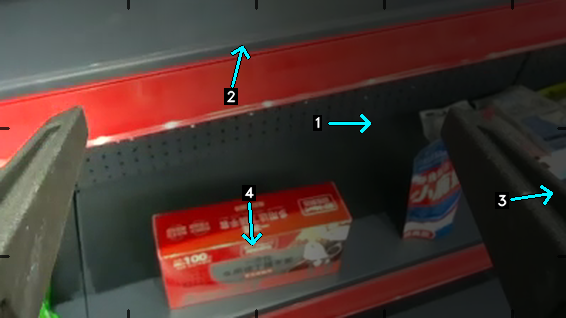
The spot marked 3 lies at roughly 10.2cm from the camera.
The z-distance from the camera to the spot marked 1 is 91.2cm.
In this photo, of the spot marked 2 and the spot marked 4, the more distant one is the spot marked 4.
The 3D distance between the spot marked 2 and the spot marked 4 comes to 31.0cm.
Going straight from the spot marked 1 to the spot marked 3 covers 82.0cm.
